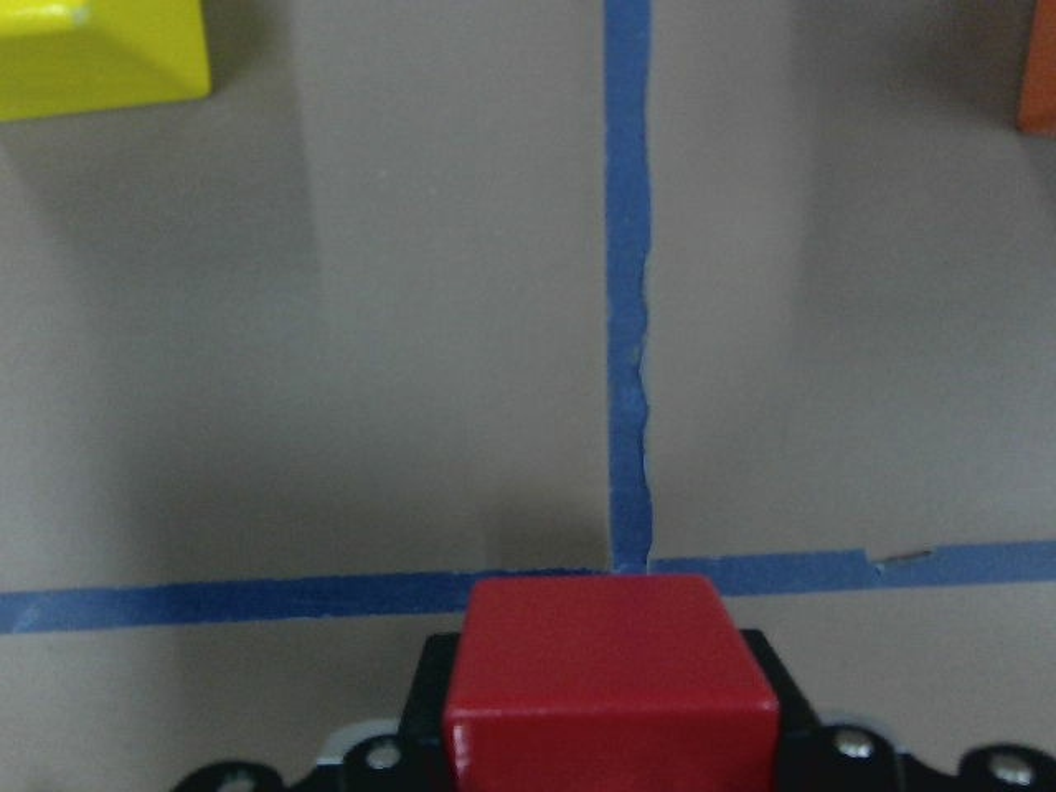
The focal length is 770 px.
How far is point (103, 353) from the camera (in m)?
0.166
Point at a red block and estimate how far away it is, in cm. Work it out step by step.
Pixel: (596, 683)
Opposite edges: (451, 683), (768, 683)
Apparent size = 768 − 451 = 317 px
True size ≈ 4.8 cm
Depth = focal length × true size / apparent size = 770 × 4.8 / 317 = 11.7 cm
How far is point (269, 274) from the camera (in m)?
0.164
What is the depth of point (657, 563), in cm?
17.6
